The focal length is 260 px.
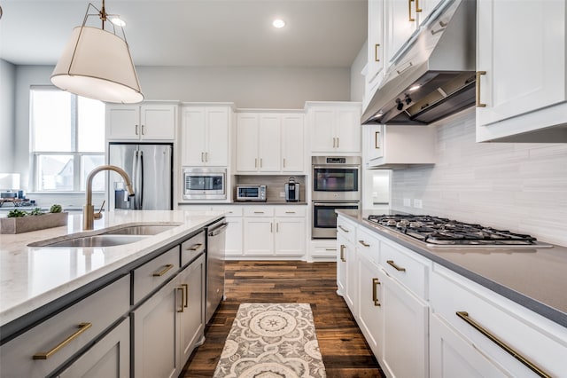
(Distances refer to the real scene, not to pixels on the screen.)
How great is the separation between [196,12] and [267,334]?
3.70 meters

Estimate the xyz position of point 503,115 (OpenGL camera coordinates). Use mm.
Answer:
(774, 257, -921)

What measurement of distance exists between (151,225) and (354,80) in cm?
401

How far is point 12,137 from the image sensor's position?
4684mm

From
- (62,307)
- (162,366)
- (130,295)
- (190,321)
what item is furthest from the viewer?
(190,321)

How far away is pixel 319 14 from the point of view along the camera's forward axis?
3.28m

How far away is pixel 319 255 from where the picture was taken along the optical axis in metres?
4.04

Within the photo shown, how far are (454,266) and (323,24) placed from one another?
11.7 feet

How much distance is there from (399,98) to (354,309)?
1.63 meters

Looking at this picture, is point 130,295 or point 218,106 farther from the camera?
point 218,106

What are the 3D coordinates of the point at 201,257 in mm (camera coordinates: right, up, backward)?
(-590, -494, -1886)

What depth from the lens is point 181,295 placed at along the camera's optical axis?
1.49 metres

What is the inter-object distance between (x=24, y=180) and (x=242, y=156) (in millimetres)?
4021

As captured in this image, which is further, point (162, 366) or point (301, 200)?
point (301, 200)

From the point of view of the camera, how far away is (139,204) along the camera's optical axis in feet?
13.0

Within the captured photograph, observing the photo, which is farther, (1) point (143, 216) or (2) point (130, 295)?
(1) point (143, 216)

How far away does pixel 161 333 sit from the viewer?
1.25 metres

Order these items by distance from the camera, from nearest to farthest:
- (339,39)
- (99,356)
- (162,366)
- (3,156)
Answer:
(99,356)
(162,366)
(339,39)
(3,156)

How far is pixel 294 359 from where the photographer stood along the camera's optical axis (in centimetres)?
176

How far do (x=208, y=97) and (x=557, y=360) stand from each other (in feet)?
16.8

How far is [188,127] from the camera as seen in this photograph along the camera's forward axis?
4133 mm

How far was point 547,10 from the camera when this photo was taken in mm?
770

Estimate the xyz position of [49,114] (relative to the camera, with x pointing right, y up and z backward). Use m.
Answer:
(-4.34, 1.37, -4.86)
